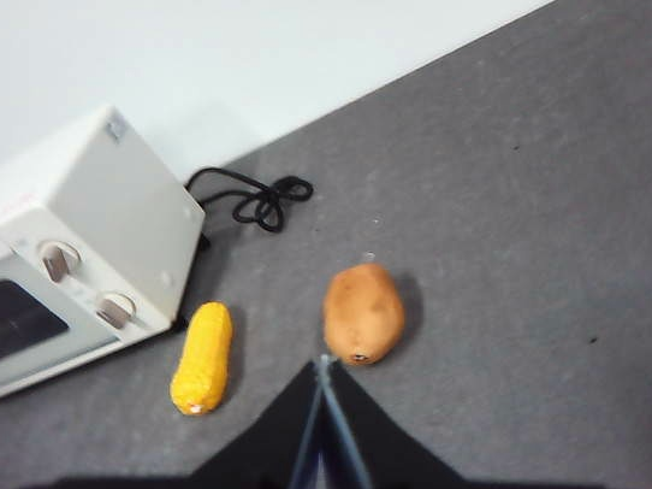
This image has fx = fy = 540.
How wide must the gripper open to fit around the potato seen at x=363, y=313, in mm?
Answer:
It measures about 64 millimetres.
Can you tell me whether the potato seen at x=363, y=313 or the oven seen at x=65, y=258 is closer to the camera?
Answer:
That's the potato.
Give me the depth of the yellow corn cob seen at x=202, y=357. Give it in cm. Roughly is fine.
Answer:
Looks like 49 centimetres.
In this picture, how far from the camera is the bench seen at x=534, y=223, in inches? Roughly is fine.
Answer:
18 inches or so.
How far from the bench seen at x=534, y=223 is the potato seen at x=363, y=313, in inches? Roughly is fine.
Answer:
approx 7 inches
